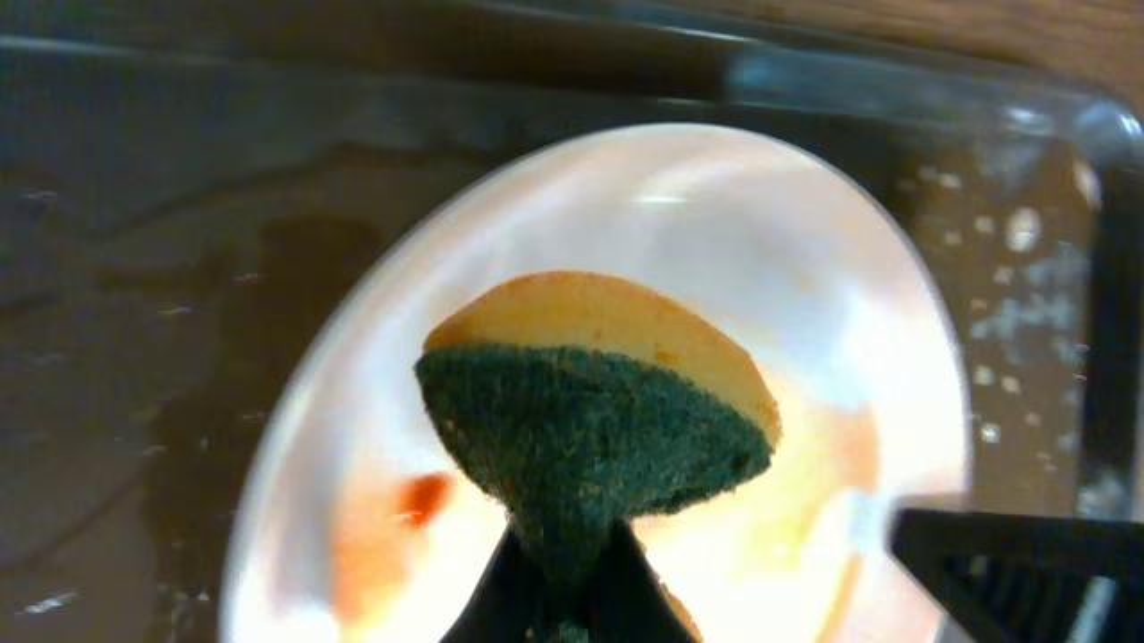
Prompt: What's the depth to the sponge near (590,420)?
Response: Estimated at 7.3 centimeters.

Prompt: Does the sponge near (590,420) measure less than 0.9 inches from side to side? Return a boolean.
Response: false

